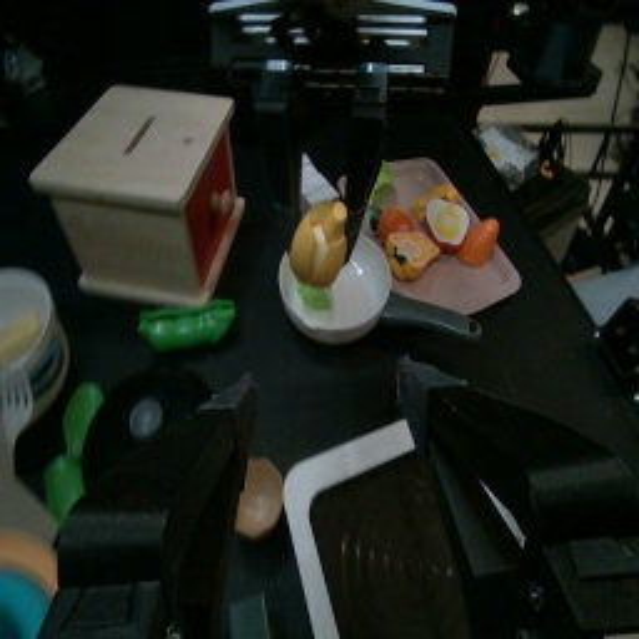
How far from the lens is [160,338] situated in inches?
15.97

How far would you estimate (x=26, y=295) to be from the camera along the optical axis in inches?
15.09
